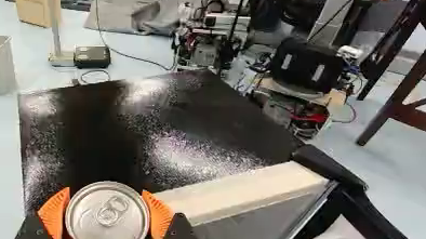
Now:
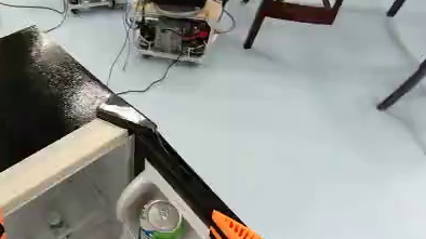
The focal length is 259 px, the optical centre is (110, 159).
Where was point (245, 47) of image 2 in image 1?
[358, 143]
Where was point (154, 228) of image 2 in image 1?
out of view
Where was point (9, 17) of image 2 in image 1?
[120, 64]
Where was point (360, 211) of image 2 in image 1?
out of view
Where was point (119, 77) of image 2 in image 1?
hidden
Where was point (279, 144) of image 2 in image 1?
out of view
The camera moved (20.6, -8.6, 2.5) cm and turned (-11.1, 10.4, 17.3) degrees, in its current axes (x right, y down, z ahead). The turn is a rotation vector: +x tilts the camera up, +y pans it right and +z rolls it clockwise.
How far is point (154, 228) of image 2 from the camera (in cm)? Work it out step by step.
Match in image 1: out of view, so can't triangulate
Depth by eye: about 36.3 cm
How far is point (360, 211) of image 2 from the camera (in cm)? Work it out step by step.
Match in image 1: out of view, so can't triangulate
Depth by eye: about 110.1 cm
